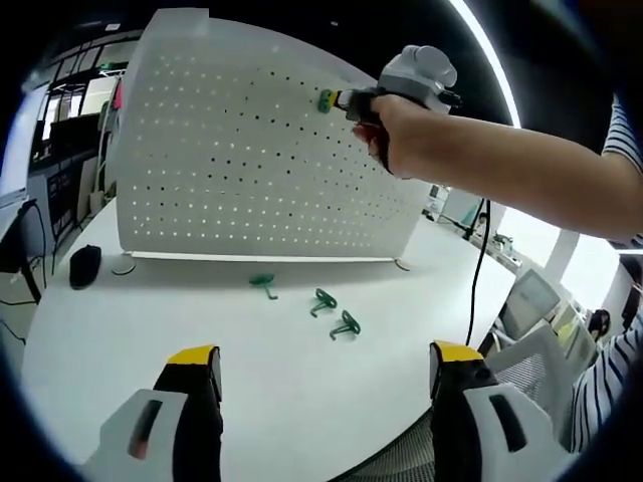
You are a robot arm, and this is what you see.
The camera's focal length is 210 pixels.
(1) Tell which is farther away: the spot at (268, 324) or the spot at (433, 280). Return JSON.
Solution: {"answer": "spot at (433, 280)"}
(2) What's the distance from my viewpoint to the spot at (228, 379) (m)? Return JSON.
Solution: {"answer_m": 0.179}
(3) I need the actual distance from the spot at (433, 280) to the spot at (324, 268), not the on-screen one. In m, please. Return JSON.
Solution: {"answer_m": 0.360}
